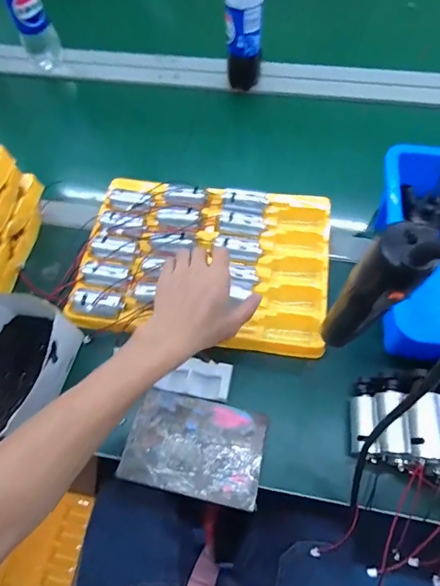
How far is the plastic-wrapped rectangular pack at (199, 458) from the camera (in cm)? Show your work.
Edges: (130, 430), (261, 465)
Real size ≈ 14.9 cm
Apparent size = √((261 − 130)² + (465 − 430)²) = 136 px
Focal length ≈ 390 px
Distance = focal length × real size / apparent size = 390 × 14.9 / 136 = 42.7 cm
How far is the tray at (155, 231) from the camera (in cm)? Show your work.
Edges: (82, 255), (328, 279)
Real size ≈ 33.2 cm
Apparent size = √((328 − 82)² + (279 − 255)²) = 247 px
Distance = focal length × real size / apparent size = 390 × 33.2 / 247 = 52.4 cm
